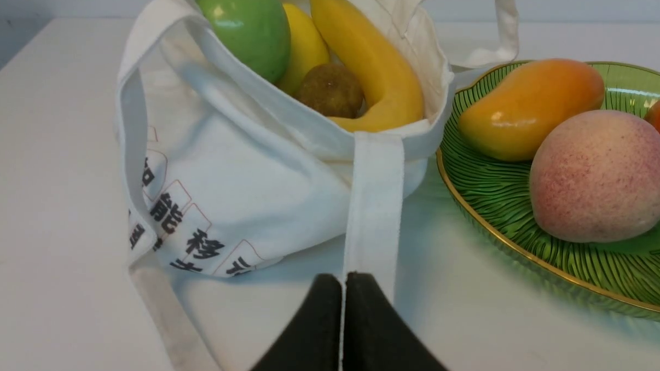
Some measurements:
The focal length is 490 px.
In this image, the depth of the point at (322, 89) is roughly 0.341m.
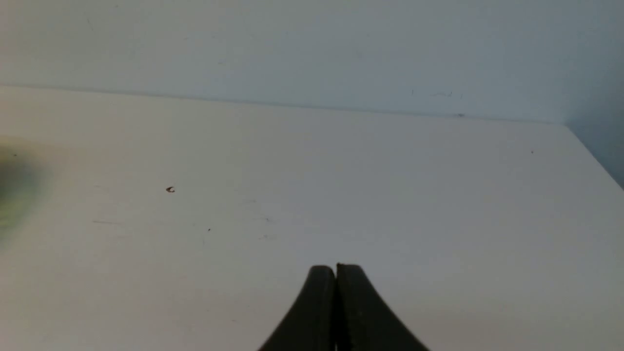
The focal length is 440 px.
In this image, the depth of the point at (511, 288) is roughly 0.327m.
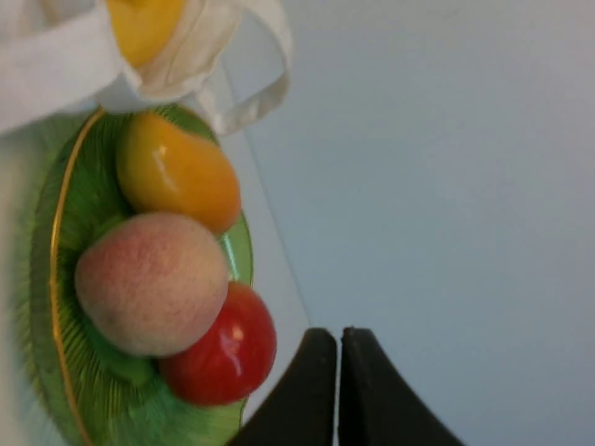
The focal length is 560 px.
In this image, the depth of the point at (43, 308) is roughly 0.247m.
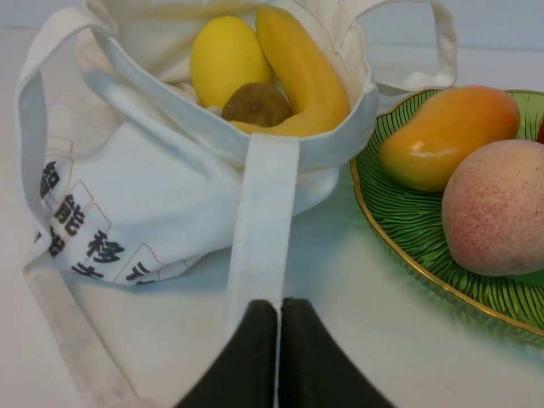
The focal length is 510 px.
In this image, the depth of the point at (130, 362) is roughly 0.260m.
